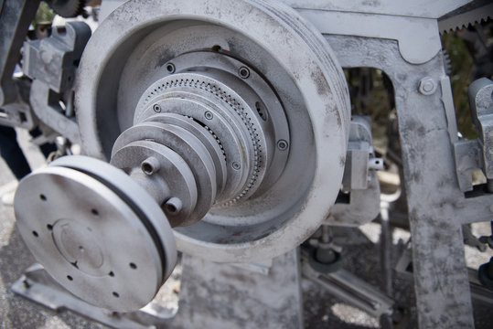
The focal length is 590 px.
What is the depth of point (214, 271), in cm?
88.0
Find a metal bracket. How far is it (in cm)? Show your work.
Position in the image: (480, 144)
Edges: (468, 190), (486, 78)
Size in pixels = √((486 - 468)² + (190 - 78)²) = 113 px
Real size ≈ 13.4 cm
Depth = focal length × real size / size in pixels = 590 × 13.4 / 113 = 70.0 cm
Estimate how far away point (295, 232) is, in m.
0.704
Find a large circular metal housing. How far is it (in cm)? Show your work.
Position in the image: (95, 231)
Edges: (29, 175), (159, 286)
Size in pixels = √((159 - 29)² + (286 - 175)²) = 171 px
Real size ≈ 16.8 cm
Depth = focal length × real size / size in pixels = 590 × 16.8 / 171 = 58.0 cm
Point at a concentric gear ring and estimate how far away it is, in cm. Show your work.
Position in the image: (219, 98)
Edges: (163, 79), (264, 164)
Size in pixels = √((264 - 163)² + (164 - 79)²) = 132 px
Real size ≈ 15.5 cm
Depth = focal length × real size / size in pixels = 590 × 15.5 / 132 = 69.3 cm
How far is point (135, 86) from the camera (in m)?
0.783
